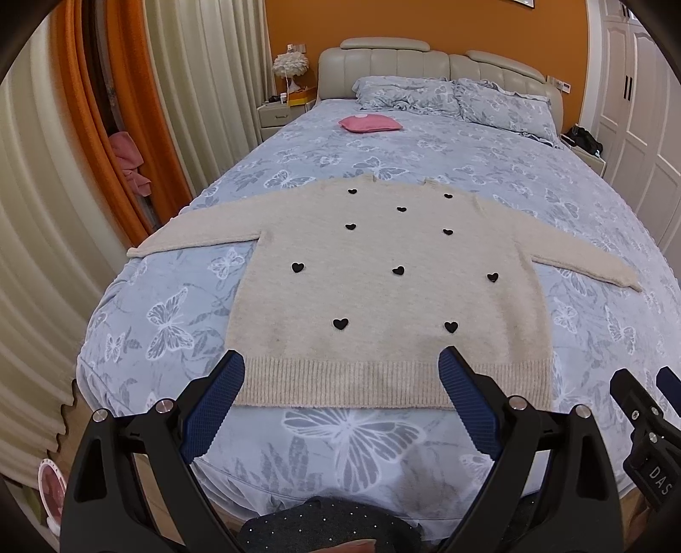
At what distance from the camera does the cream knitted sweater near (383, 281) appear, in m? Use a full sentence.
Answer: The cream knitted sweater near (383, 281) sits 0.386 m from the camera.
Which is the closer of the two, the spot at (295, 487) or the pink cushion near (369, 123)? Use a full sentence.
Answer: For the spot at (295, 487) versus the pink cushion near (369, 123), closer to the camera is the spot at (295, 487).
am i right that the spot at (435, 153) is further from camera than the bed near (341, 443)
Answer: yep
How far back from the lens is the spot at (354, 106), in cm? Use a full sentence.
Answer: The spot at (354, 106) is at a depth of 128.2 cm.
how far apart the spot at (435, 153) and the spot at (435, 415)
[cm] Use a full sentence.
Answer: distance from the spot at (435, 153) to the spot at (435, 415) is roughly 78.6 cm
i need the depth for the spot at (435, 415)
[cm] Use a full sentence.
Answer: The spot at (435, 415) appears at a camera distance of 25.1 cm.
